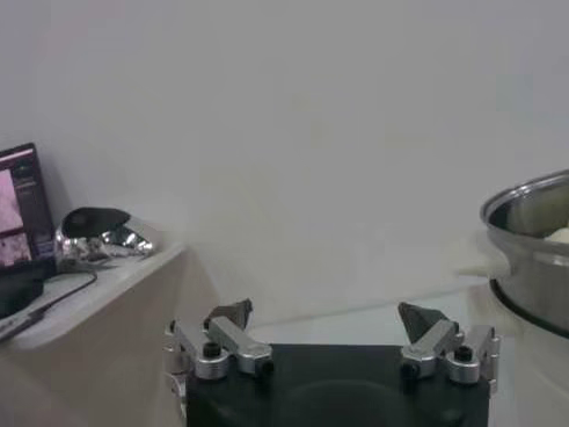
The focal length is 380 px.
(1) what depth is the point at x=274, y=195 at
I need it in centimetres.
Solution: 71.8 cm
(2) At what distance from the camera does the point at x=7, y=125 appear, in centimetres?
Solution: 79.8 cm
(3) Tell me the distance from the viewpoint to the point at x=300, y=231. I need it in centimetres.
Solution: 72.2 cm
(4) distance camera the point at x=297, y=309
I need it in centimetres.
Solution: 75.6 cm
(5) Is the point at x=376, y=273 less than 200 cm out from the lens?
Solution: Yes
